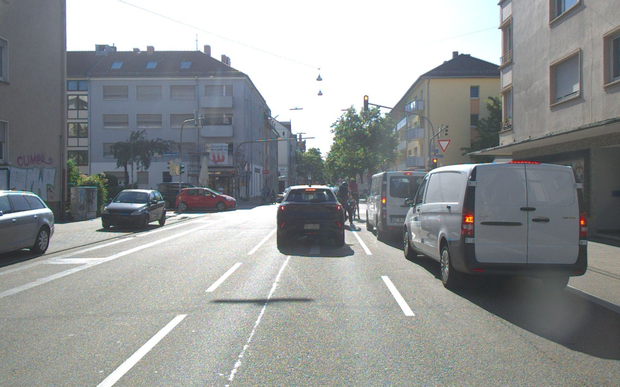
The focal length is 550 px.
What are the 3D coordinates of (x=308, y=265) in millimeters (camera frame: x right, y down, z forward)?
(-37, 1324, 10623)

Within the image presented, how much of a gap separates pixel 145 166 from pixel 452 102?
32.2 meters

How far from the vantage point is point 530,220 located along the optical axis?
7652 mm

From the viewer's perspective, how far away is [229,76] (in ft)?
184

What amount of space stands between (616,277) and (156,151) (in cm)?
5209

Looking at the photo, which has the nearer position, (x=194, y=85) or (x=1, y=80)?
(x=1, y=80)

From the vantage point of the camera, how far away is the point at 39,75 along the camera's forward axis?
21.7 m

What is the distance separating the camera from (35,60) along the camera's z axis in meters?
21.5

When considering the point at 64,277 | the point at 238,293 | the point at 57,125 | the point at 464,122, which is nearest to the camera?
the point at 238,293

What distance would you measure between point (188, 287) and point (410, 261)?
4886mm

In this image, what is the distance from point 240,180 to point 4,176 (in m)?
37.2

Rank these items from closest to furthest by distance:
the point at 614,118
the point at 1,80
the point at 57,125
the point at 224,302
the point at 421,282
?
the point at 224,302 < the point at 421,282 < the point at 614,118 < the point at 1,80 < the point at 57,125

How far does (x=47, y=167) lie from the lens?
2229 cm

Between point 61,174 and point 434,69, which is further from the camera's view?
point 434,69

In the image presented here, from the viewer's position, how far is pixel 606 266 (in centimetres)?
1078

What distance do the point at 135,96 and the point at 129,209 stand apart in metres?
39.1

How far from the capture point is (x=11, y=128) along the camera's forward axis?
19.7 metres

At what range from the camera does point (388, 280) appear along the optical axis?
899 centimetres

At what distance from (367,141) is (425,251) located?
52.4m

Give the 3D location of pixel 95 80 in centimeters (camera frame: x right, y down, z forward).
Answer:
(-2212, -1104, 5666)

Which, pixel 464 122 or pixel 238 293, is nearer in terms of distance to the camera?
pixel 238 293

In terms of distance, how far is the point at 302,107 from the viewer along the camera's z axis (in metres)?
56.2

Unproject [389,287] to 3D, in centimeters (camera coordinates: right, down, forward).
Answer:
(121, 137, 833)
